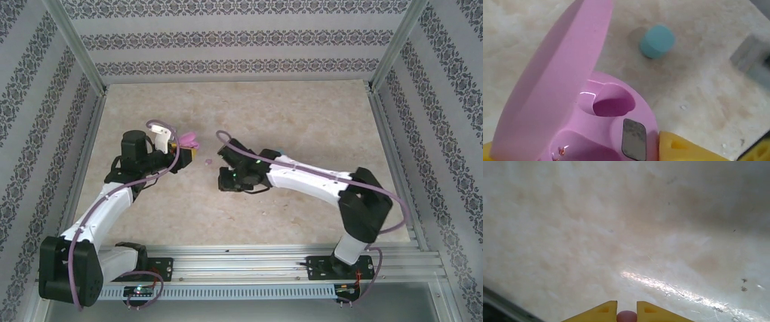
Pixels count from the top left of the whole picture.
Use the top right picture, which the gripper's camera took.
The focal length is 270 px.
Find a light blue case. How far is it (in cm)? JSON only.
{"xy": [657, 41], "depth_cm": 39.2}
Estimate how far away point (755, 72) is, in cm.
14.7
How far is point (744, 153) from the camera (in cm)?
19.7
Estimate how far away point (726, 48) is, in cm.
50.1
